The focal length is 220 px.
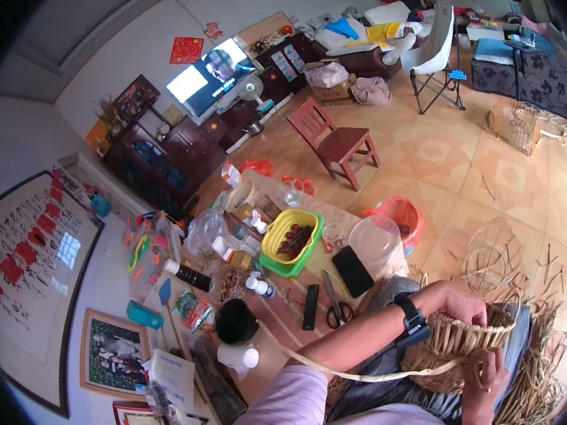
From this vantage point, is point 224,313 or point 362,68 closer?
point 224,313

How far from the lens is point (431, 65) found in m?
1.00

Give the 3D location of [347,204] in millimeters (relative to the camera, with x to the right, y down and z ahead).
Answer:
(402, -50, 1322)

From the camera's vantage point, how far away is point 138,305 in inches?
31.51

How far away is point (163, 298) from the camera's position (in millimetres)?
944

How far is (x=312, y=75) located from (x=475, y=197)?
1.99 metres

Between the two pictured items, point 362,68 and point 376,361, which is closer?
point 376,361

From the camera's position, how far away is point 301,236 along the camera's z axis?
0.77 metres

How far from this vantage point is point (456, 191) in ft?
3.01

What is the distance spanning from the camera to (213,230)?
105.5 centimetres

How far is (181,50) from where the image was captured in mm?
2427

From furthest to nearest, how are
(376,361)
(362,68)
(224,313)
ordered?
(362,68)
(224,313)
(376,361)

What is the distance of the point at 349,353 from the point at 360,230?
0.46 m

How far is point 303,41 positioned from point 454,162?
11.118 feet

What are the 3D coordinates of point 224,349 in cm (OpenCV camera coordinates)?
(-20.4, 46.1, 61.0)

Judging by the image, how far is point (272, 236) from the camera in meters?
0.81

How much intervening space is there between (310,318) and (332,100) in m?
2.26

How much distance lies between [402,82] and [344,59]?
659mm

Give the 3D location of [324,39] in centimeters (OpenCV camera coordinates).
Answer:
(44.5, -202.1, 189.7)

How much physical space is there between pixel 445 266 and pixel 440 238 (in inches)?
5.72

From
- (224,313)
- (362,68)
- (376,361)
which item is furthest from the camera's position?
(362,68)

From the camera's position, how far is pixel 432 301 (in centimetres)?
27.3
